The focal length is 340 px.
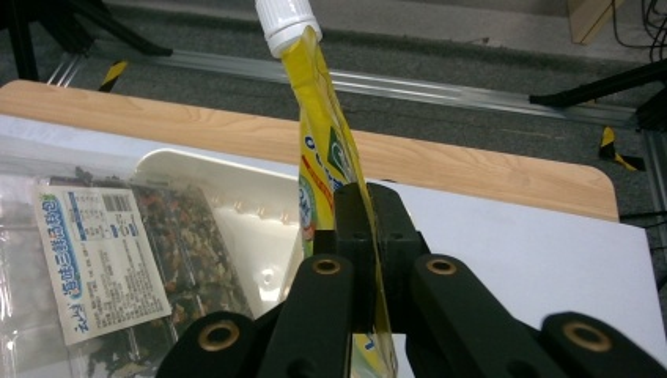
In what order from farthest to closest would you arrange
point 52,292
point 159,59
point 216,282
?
1. point 159,59
2. point 216,282
3. point 52,292

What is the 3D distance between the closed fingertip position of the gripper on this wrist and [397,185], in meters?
0.262

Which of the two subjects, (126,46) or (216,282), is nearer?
(216,282)

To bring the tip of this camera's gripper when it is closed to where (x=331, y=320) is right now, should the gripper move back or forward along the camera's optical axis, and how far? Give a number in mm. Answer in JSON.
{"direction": "back", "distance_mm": 56}

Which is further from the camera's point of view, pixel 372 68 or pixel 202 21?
pixel 202 21

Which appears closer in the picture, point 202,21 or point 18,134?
point 18,134

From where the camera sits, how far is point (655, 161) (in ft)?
3.337

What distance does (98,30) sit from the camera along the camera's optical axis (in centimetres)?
139.5

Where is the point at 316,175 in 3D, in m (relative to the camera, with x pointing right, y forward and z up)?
(-0.007, 0.145, 0.005)

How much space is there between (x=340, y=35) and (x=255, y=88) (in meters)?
0.387

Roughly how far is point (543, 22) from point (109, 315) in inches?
62.67

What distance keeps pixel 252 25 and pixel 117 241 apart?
1359 mm

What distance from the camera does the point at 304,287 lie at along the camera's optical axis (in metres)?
0.065

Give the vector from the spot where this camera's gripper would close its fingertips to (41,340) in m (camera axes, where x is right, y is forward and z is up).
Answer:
(-0.149, 0.051, -0.067)

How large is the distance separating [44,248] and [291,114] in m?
1.050

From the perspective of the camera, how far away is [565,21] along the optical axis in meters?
1.281

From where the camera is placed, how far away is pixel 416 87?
118.5 cm

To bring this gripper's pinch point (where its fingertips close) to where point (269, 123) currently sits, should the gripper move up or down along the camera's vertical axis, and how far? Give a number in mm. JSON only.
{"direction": "up", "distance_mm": 89}

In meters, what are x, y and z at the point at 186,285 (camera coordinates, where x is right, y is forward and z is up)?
(-0.104, 0.242, -0.069)

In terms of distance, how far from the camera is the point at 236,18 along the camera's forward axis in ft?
4.578

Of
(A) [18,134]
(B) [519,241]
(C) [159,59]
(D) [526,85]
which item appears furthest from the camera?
(C) [159,59]

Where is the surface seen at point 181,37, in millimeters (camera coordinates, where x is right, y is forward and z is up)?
(-608, 1367, 609)

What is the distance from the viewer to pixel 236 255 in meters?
0.337

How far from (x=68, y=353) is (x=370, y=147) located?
32.9 cm

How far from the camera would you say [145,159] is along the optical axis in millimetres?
286

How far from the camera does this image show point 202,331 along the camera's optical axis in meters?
0.056

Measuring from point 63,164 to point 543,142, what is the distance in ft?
3.998
